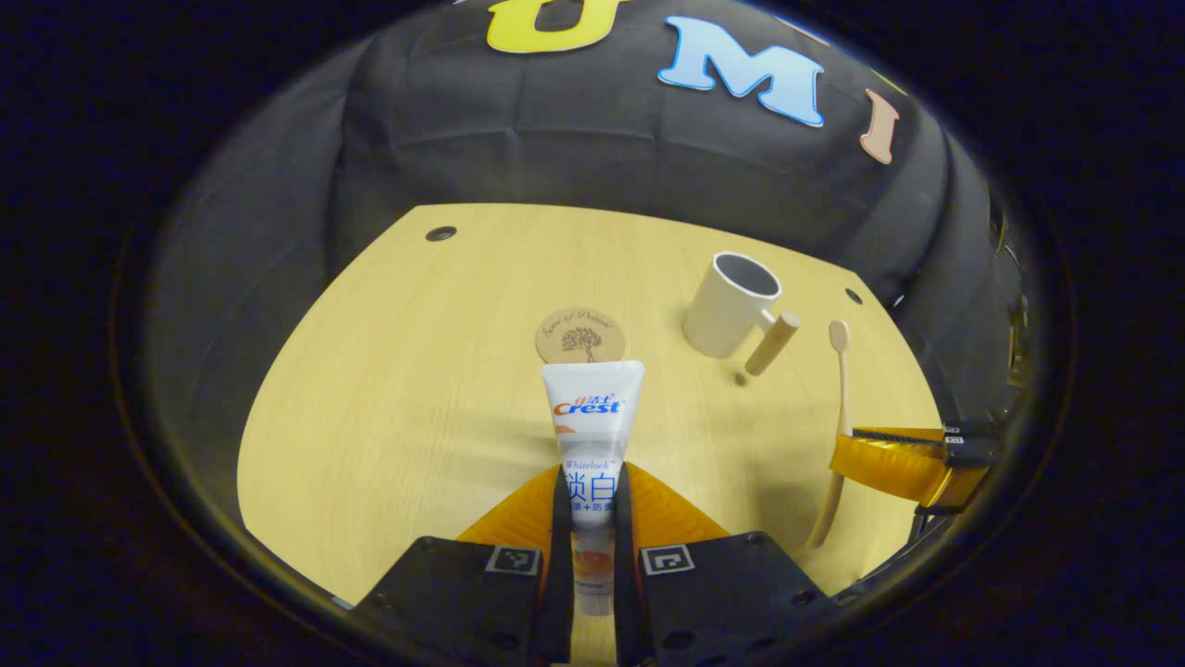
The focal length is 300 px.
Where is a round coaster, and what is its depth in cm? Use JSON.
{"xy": [578, 336], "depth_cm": 33.0}
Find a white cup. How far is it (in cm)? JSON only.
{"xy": [738, 290], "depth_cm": 25.8}
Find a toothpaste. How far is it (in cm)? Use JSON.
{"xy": [598, 436], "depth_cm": 11.8}
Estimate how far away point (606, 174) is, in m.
0.60
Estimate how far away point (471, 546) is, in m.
0.06
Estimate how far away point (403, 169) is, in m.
0.56
